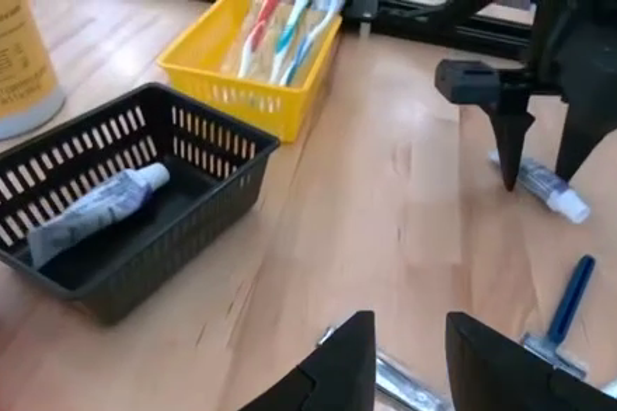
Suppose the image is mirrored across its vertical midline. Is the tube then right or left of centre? left
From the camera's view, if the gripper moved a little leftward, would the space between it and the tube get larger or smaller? larger
